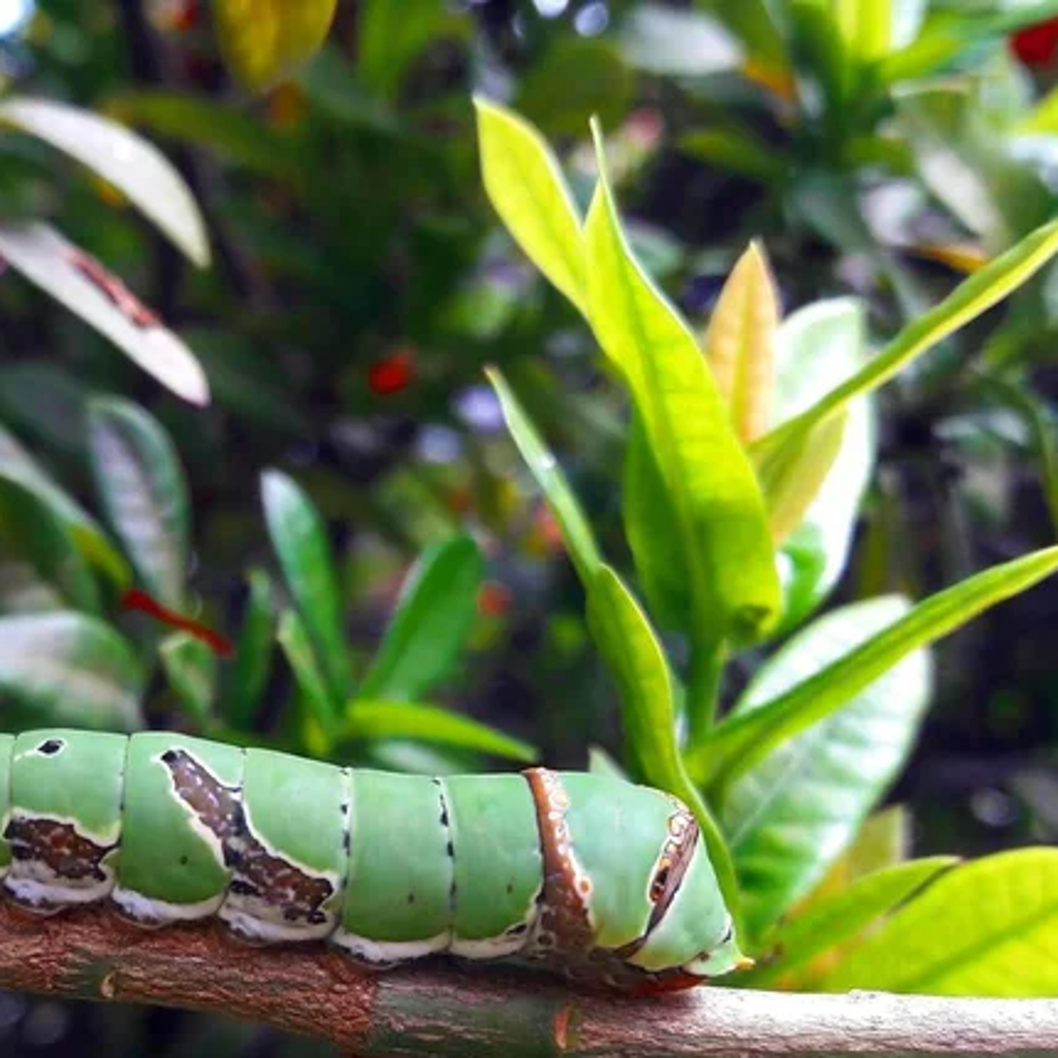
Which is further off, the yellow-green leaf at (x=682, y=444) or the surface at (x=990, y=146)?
surface at (x=990, y=146)
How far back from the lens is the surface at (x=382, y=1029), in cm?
12.0
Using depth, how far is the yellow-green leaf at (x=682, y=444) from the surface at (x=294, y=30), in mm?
50
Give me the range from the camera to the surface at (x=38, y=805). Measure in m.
0.129
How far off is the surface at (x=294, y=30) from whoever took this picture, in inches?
6.2
